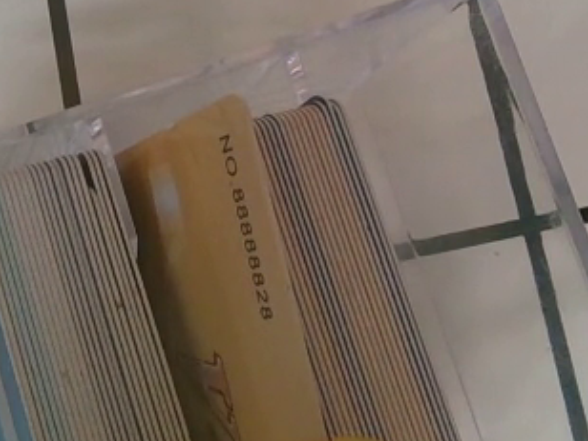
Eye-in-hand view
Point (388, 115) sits 18 centimetres from the camera.
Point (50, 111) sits 17 centimetres from the camera.
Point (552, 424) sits 17 centimetres from the camera.
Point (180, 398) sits 11 centimetres from the camera.
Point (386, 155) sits 18 centimetres from the camera.
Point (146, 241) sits 11 centimetres from the camera.
